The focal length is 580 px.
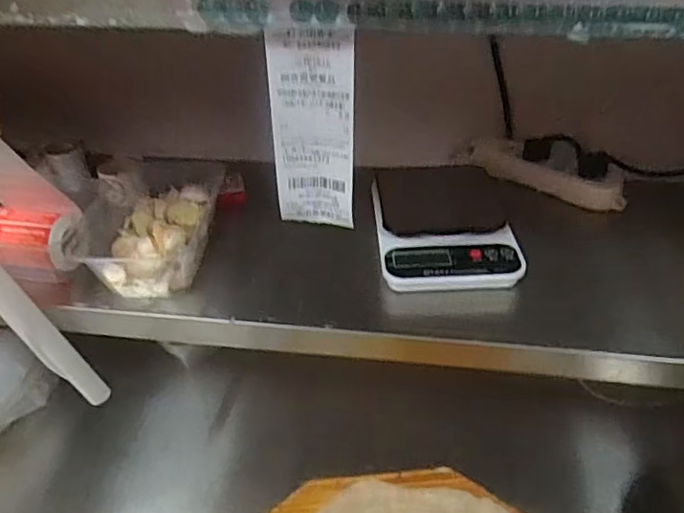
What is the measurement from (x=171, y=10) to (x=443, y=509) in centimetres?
63.7

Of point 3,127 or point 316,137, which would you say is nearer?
point 316,137

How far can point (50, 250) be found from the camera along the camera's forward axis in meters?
0.60

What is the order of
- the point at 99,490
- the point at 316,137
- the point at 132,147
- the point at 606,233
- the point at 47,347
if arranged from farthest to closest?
the point at 99,490, the point at 132,147, the point at 606,233, the point at 47,347, the point at 316,137

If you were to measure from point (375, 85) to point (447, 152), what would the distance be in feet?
0.45

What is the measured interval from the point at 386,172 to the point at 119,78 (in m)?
0.35

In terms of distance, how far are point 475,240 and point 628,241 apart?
19.0 cm

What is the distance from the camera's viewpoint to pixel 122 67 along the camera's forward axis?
2.345 ft

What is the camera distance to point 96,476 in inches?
42.68

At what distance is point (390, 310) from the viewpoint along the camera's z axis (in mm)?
598

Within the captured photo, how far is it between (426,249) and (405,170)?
143mm

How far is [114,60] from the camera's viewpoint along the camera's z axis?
70.6 cm

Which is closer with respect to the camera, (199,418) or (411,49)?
(411,49)

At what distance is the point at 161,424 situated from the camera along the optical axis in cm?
111.5

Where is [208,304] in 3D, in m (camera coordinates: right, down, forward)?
(-0.142, 0.051, 0.618)

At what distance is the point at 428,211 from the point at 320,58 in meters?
0.37

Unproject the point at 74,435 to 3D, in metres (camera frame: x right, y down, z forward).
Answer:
(-0.482, 0.323, 1.047)

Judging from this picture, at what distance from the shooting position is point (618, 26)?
2.087ft

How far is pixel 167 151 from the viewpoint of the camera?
0.74 m

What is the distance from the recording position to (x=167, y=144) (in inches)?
29.10

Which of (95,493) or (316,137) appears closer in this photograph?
(316,137)

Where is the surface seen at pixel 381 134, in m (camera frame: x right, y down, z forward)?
(0.051, -0.158, 0.755)

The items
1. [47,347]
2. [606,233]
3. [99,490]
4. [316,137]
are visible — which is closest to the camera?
[316,137]
